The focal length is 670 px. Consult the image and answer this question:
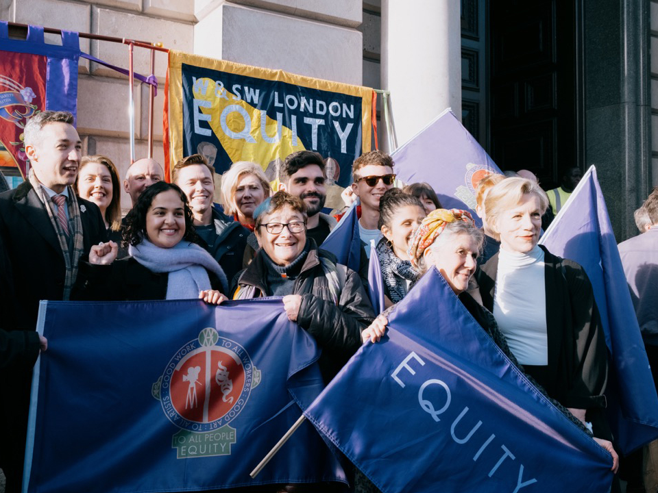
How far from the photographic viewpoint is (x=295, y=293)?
122 inches

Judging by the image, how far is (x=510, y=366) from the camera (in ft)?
9.27

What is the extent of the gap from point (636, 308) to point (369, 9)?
4.12m

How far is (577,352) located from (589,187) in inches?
43.4

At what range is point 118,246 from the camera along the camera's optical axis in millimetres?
3575

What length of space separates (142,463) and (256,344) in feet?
2.31

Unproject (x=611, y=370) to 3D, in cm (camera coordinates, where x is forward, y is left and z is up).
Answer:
(344, -141, -62)

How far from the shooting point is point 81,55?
16.5ft

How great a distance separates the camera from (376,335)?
8.92ft

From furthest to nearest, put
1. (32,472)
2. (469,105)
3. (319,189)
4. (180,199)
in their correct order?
(469,105)
(319,189)
(180,199)
(32,472)

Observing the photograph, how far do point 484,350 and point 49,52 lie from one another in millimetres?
3856

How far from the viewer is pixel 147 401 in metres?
2.86

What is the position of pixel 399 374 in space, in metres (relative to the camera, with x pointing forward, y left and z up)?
(2.73, -0.28, -0.52)

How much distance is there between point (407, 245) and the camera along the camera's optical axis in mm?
3492

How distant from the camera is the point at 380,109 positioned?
21.7 feet

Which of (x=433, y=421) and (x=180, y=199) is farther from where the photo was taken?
(x=180, y=199)

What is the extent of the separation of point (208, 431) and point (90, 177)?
6.58 ft

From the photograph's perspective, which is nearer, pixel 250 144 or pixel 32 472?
pixel 32 472

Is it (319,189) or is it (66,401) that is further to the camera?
(319,189)

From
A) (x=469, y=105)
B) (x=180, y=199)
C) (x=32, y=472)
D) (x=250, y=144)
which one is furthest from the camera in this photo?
(x=469, y=105)

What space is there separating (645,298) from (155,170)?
3.54m

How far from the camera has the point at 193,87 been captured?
5.44 metres

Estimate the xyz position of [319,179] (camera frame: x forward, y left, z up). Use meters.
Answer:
(4.12, 0.06, 0.41)
